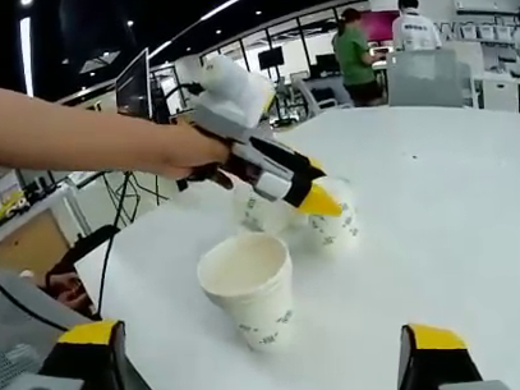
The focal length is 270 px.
Query: How wide is the white paper cup near (243, 274) from the gripper's point of view? Use millimetres. Reply in plain English.
Result: About 65 mm.
Query: Where along the depth axis is the white paper cup near (243, 274), counting from the camera? Use millimetres. Reply in plain English.
Result: The depth is 216 mm.
